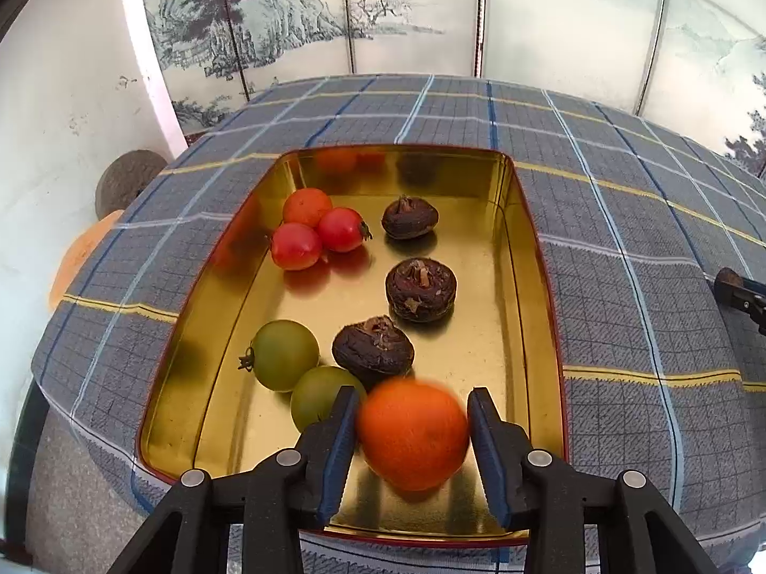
Find which of the red fruit @ (x=343, y=231) and the gold tin tray @ (x=212, y=419) lies farther from the camera.
A) the gold tin tray B) the red fruit
B) the red fruit
Would a 5.4 cm slot accommodate the dark brown fruit @ (x=420, y=284) widthwise?
A) Yes B) No
A) Yes
Report the point-to-point distance between the dark brown fruit @ (x=420, y=284) and the orange fruit @ (x=411, y=426).
A) 14 cm B) 9 cm C) 22 cm
B) 9 cm
Quick one: depth of the dark brown fruit @ (x=420, y=284)?
A) 17 cm B) 9 cm C) 35 cm D) 70 cm
A) 17 cm
I need the width of the red fruit @ (x=343, y=231). (Unit: centimetres)
3 cm
